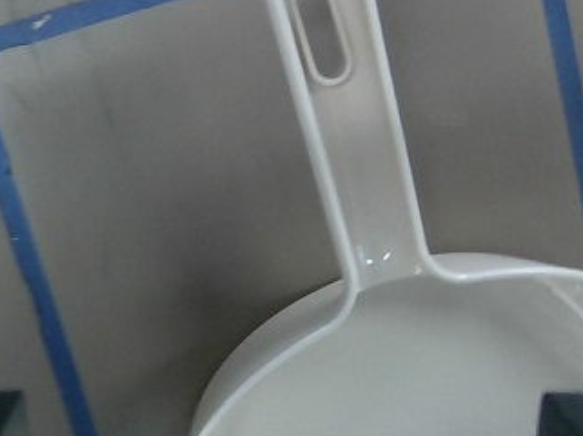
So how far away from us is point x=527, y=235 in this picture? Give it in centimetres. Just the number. 36.1
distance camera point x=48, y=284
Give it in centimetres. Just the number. 33.1
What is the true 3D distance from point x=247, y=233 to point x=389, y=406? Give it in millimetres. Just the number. 101
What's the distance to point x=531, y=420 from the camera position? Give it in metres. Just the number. 0.384
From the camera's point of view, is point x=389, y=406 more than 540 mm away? no
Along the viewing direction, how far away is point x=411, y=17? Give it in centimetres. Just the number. 33.6
